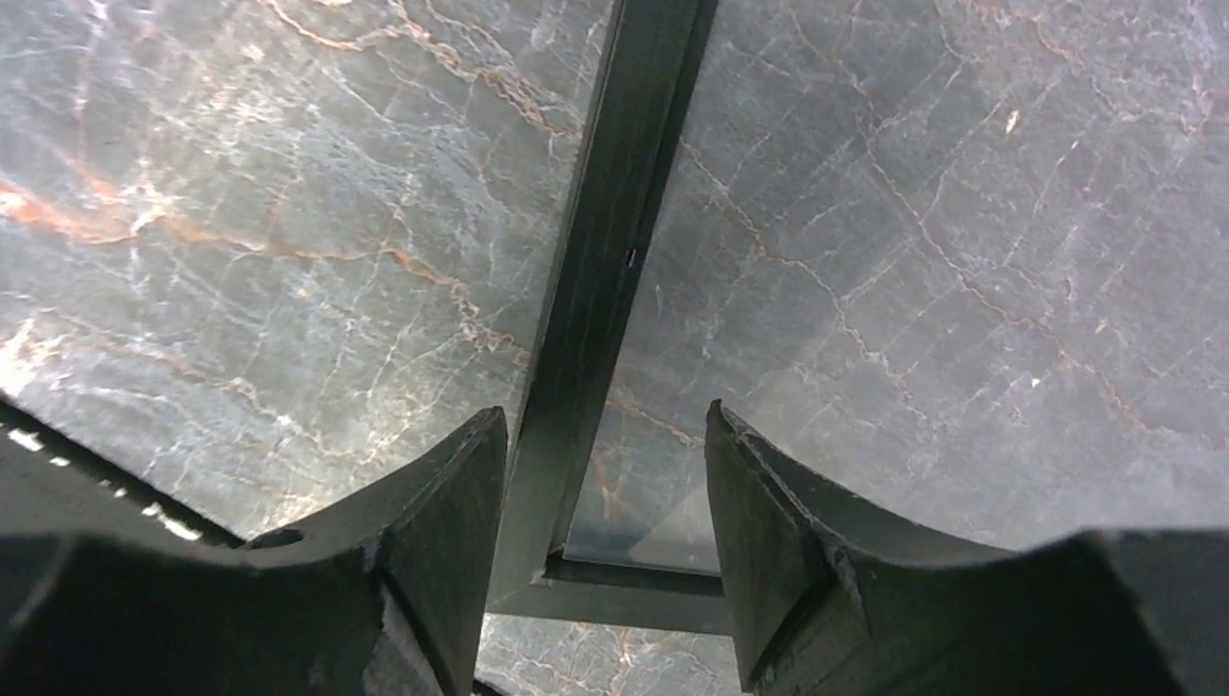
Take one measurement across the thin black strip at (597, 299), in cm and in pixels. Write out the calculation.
Actual size ≈ 2.0 cm
Endpoints: (552, 288), (629, 308)
Size in the image = √((629 - 552)² + (308 - 288)²) = 80 px
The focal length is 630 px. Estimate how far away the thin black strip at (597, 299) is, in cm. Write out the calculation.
Depth = focal length × actual size / size in the image = 630 × 2.0 / 80 = 15.8 cm
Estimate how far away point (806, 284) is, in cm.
16.8
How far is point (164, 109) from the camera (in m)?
0.132
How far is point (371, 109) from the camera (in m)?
0.137
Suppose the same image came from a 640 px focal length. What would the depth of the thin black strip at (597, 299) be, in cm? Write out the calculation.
Depth = focal length × actual size / size in the image = 640 × 2.0 / 80 = 16.0 cm
